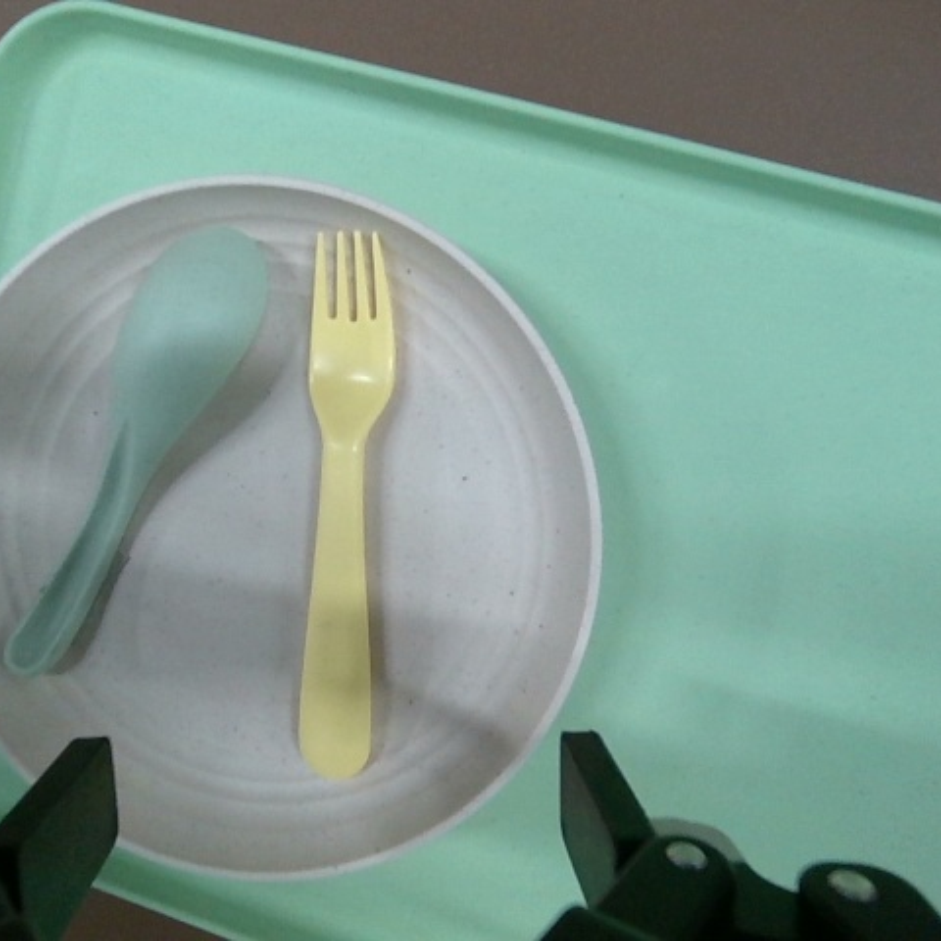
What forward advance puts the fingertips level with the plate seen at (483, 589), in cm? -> 6.6 centimetres.
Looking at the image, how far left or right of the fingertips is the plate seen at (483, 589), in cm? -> Right by 4.0 centimetres.
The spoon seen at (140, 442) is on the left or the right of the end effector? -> Left.
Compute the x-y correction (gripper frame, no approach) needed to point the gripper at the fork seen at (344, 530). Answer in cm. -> Left by 0.2 centimetres, then up by 3.6 centimetres.
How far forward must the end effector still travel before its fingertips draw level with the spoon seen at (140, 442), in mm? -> 63 millimetres.
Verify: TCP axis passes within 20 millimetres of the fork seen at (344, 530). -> No.
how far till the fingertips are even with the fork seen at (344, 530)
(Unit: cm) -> 6.4 centimetres.
